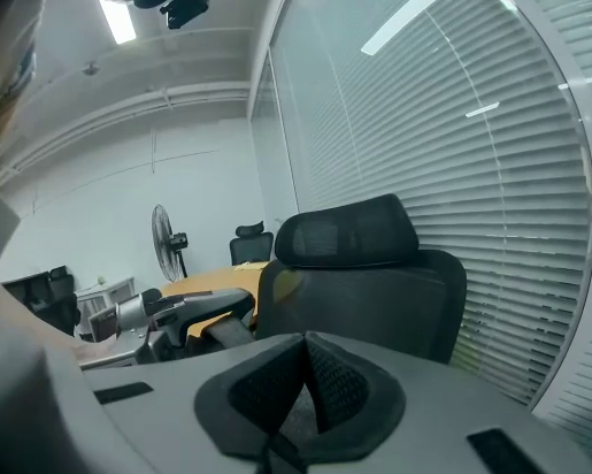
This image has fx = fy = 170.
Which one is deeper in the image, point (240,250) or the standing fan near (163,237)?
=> Point (240,250)
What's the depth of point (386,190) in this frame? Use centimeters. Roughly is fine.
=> 43 centimeters
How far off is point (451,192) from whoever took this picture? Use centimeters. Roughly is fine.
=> 27 centimeters
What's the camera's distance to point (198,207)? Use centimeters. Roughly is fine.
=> 203 centimeters
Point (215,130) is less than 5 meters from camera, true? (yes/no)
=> Yes
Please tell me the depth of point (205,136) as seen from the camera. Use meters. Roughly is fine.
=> 2.03 meters
